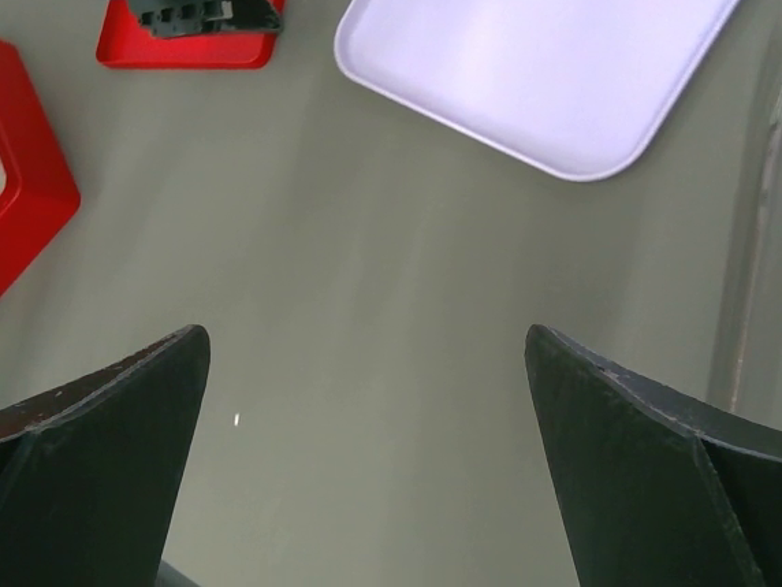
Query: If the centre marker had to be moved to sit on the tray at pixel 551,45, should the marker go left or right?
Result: right
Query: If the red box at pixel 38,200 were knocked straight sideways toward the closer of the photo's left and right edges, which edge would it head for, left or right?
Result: left
